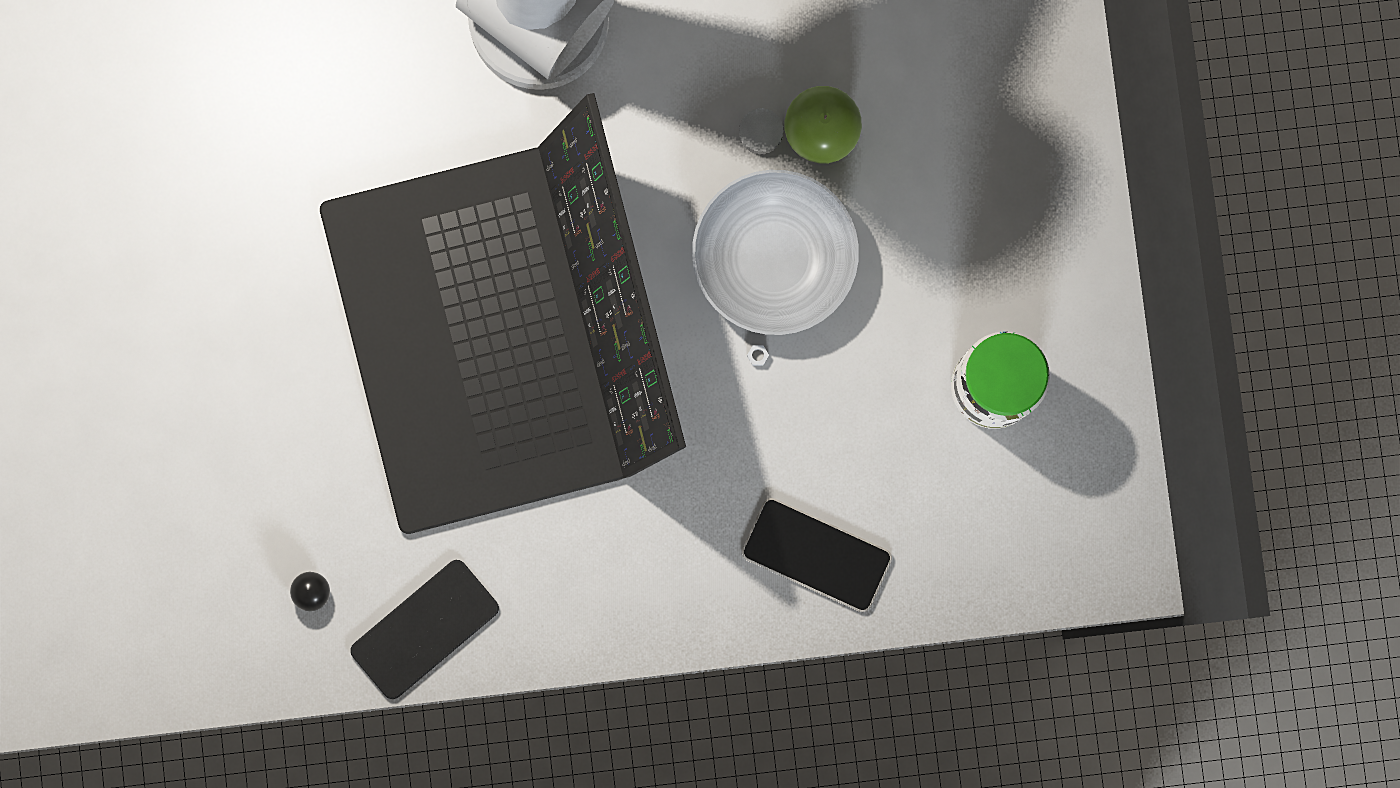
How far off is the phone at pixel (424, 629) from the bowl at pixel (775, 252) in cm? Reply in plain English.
Going straight from the bowl at pixel (775, 252) to the phone at pixel (424, 629) covers 52 centimeters.
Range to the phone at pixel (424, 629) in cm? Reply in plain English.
In camera coordinates, the phone at pixel (424, 629) has a depth of 308 centimeters.
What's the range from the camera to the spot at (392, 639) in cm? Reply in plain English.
From where the picture was taken, the spot at (392, 639) is about 308 centimeters away.
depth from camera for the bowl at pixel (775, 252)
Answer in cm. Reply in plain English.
Seen from the camera, the bowl at pixel (775, 252) lies at a depth of 312 centimeters.
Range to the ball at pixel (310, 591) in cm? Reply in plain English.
Relative to the camera, the ball at pixel (310, 591) sits at a depth of 305 centimeters.
